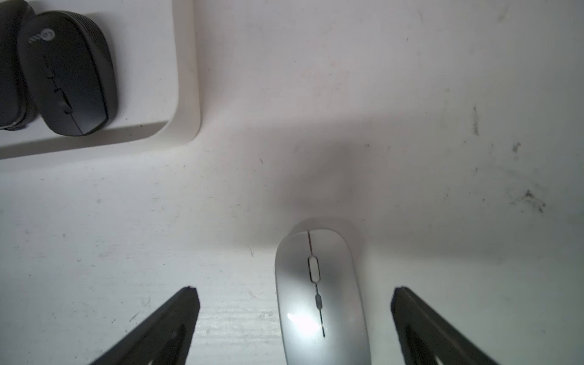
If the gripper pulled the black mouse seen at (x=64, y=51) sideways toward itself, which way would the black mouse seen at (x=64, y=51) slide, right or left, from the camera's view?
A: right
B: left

A

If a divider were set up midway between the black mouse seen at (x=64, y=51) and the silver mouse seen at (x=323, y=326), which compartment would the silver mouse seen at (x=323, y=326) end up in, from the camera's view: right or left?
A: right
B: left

A

